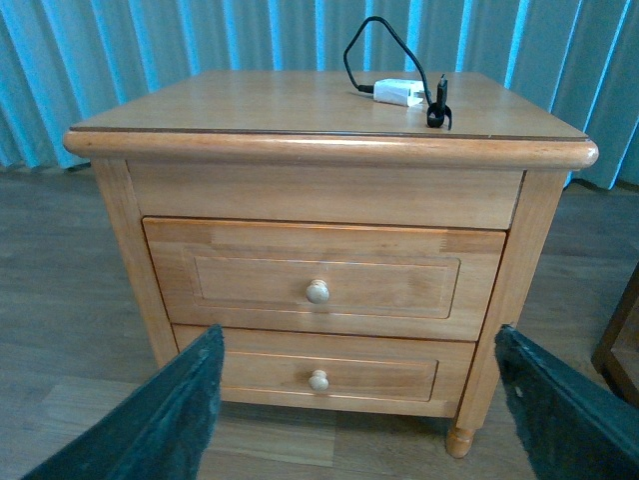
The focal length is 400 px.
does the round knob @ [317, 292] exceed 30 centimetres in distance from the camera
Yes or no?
Yes.
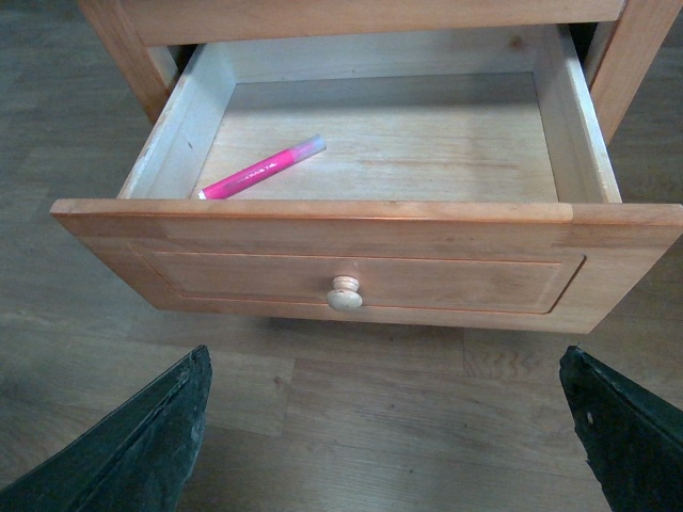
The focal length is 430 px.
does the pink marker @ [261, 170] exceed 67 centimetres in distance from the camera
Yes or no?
No.
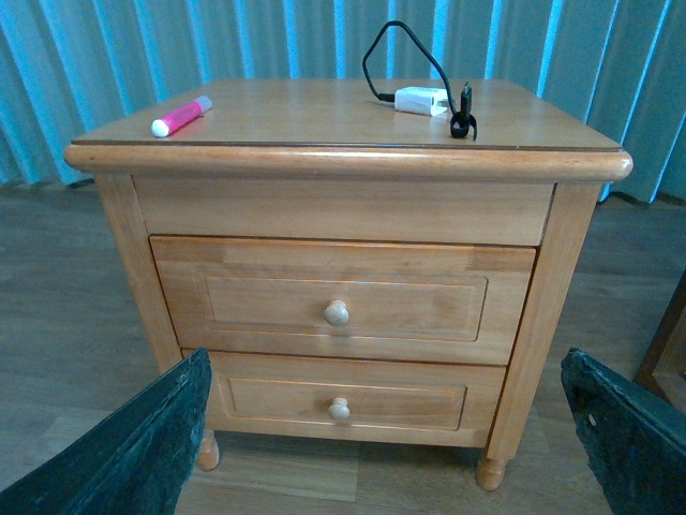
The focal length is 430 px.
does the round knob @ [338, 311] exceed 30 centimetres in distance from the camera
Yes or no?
Yes.
